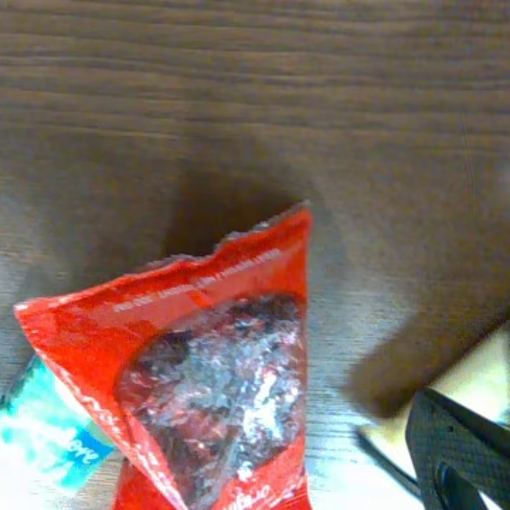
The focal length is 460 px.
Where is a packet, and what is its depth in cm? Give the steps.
Pixel: (44, 437)
Endpoints: (2, 397), (91, 474)
Apparent span = √((91 − 2)² + (474 − 397)²) = 118 px
Physical span ≈ 5.4 cm
Depth = focal length × physical span ÷ apparent span = 460 × 5.4 ÷ 118 = 21.1 cm
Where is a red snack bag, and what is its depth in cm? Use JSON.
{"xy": [170, 346], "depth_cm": 15.5}
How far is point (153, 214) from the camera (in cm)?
18.8
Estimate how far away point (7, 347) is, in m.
0.219
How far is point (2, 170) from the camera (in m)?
0.185
